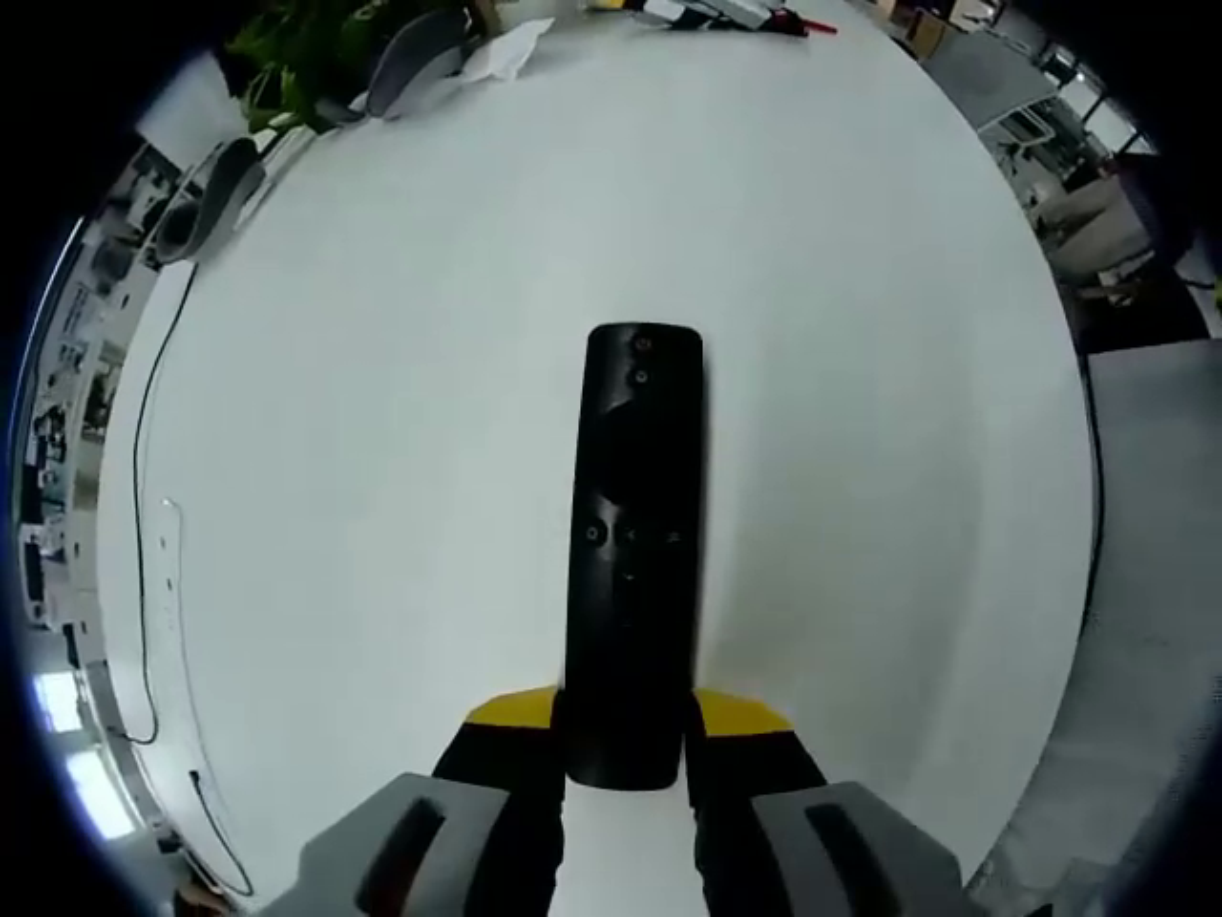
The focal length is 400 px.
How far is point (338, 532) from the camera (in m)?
0.14
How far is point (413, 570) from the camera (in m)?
0.13
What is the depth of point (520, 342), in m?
0.14
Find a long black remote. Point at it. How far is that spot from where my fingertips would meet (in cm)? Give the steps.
Where the fingertips would meet: pixel (623, 646), depth ~ 12.4 cm
Long black remote: pixel (638, 488), depth ~ 11.2 cm
Ahead = object depth - fingertip depth = 11.2 - 12.4 = -1.2 cm
Right of the fingertips ~ 0.4 cm
Down from the fingertips ~ -5.1 cm
Total distance = sqrt(ahead**2 + right**2 + down**2) = sqrt((-1.2)**2 + 0.4**2 + (-5.1)**2) = 5.3 cm
